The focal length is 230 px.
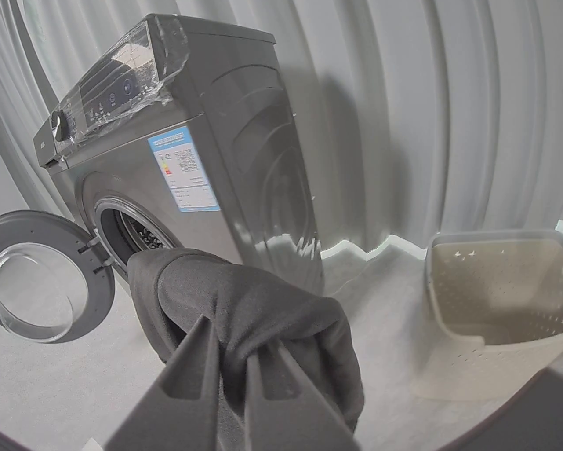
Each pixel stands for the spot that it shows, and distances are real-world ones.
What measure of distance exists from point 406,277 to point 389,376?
1.230ft

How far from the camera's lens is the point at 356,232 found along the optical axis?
3.123 ft

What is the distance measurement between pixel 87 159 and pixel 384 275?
98.3cm

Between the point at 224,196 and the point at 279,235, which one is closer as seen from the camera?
the point at 224,196

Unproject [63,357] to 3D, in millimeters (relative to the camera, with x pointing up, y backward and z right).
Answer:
(-682, -694, -958)

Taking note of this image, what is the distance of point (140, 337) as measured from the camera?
805 millimetres

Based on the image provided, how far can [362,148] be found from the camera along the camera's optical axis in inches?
27.52

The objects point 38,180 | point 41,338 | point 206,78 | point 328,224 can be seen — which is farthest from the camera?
point 38,180

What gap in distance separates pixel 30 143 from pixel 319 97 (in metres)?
2.600

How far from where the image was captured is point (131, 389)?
2.021ft

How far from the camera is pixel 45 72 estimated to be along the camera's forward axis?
28.22 inches

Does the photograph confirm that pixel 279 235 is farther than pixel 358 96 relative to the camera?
No

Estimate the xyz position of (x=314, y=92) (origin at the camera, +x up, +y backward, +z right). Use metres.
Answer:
(0.429, -0.685, 0.125)

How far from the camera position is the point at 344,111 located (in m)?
0.665

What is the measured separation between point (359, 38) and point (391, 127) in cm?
31.0

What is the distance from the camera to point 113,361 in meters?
0.705

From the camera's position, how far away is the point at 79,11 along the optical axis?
51.1 cm

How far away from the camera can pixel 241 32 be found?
30.4 centimetres

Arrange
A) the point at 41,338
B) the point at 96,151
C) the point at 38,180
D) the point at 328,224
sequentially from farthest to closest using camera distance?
the point at 38,180, the point at 328,224, the point at 41,338, the point at 96,151

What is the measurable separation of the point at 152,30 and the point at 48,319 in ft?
2.722

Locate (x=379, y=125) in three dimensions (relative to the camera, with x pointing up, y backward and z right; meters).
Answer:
(0.308, -0.690, 0.328)

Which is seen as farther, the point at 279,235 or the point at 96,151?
the point at 279,235

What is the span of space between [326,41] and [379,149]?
383 mm
